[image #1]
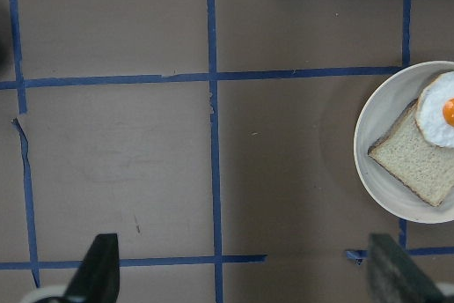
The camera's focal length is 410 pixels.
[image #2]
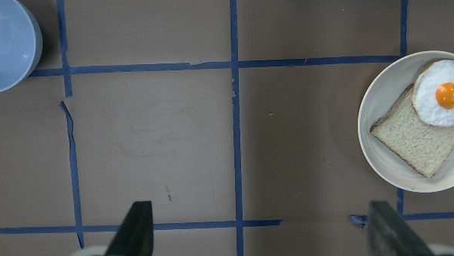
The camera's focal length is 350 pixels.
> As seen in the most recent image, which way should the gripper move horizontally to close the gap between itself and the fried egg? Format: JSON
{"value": "right"}
